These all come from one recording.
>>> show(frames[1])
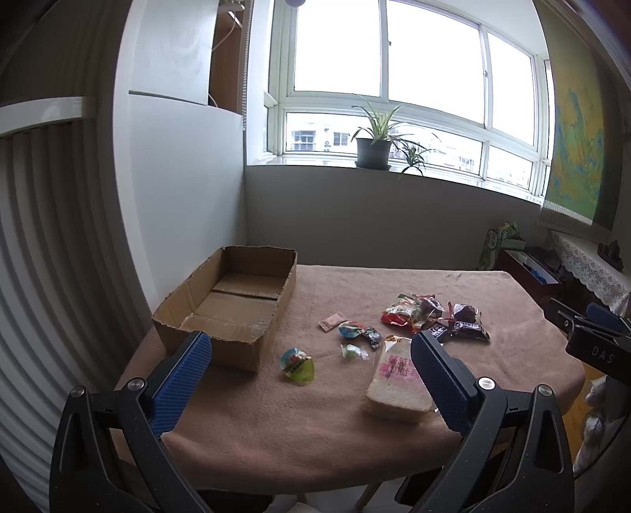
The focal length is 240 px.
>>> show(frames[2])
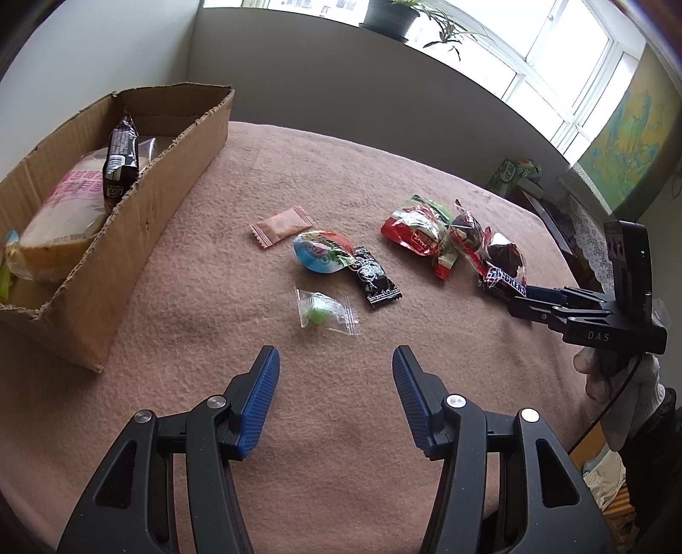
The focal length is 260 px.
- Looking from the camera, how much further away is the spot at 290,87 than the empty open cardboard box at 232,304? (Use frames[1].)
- 35.1 inches
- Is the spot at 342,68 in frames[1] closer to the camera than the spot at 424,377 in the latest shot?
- no
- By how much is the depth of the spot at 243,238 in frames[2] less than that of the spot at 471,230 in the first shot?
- 30.6 inches
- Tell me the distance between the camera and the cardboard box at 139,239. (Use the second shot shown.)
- 4.5 inches
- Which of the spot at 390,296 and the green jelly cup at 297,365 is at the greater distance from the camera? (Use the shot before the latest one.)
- the spot at 390,296
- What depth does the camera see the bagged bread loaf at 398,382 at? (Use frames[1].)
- 9.7 inches
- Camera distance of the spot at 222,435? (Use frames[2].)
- 2.6 inches
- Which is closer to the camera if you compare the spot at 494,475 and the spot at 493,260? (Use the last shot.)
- the spot at 494,475
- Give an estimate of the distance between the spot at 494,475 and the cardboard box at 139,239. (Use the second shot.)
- 10.6 inches
